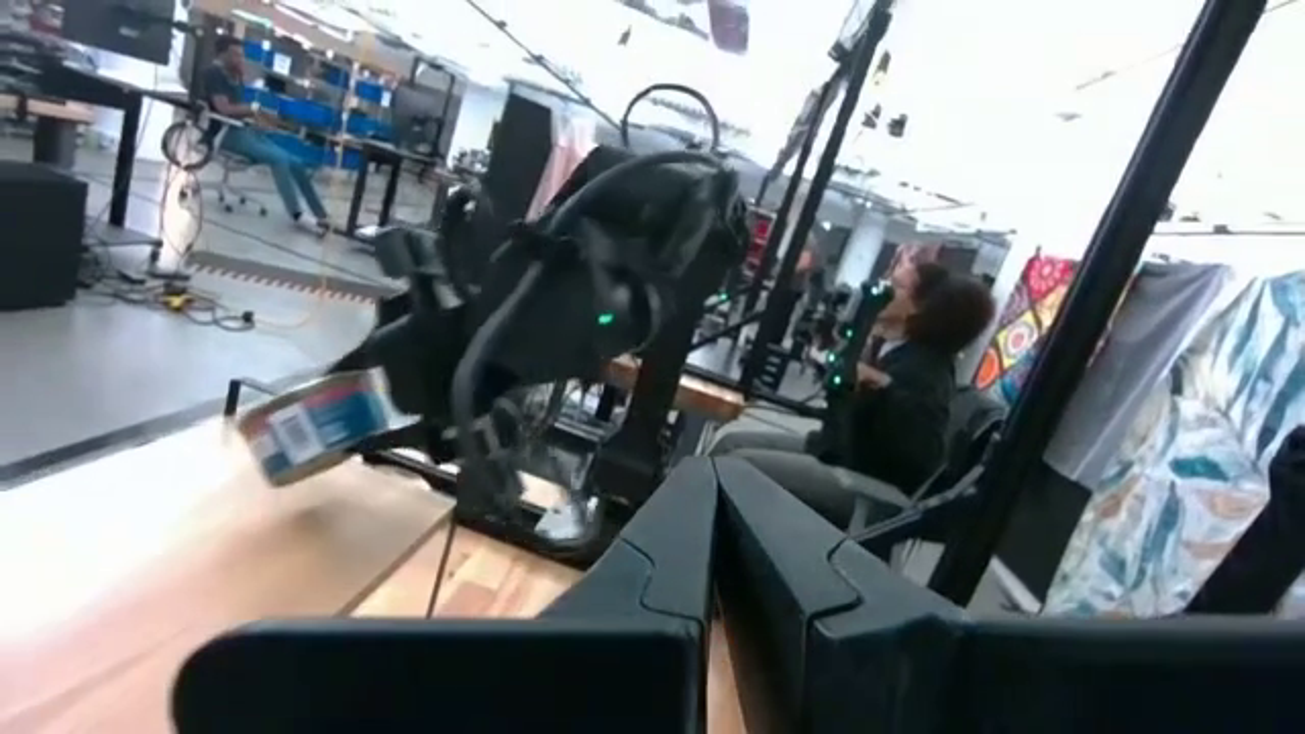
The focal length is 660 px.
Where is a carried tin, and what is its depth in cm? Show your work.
Location: (310, 425)
Edge pixels: (299, 386), (334, 466)
Apparent size = √((334 - 299)² + (466 - 386)²) = 87 px
Physical size ≈ 5.5 cm
Distance from the camera = focal length × physical size / apparent size = 660 × 5.5 / 87 = 41.7 cm
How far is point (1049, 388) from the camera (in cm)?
63.8
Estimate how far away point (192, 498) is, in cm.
40.9
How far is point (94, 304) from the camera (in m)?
3.044
